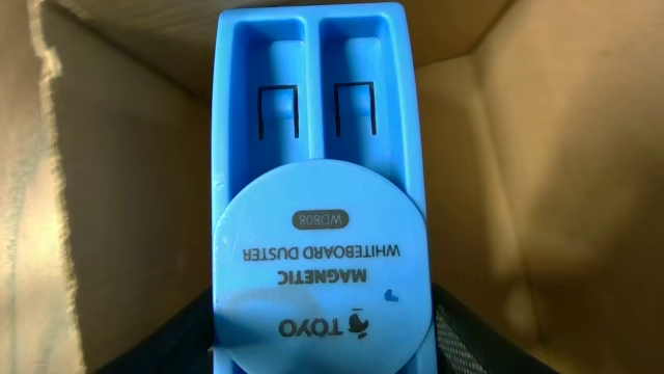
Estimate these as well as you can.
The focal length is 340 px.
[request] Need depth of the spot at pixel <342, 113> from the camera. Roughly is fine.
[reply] 9 cm
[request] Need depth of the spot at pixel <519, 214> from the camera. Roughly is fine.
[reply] 16 cm
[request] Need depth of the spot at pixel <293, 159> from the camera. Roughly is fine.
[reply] 9 cm
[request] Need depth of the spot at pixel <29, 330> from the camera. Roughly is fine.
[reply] 18 cm
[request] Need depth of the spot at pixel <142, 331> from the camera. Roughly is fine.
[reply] 10 cm
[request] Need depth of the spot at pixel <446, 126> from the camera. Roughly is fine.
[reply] 16 cm
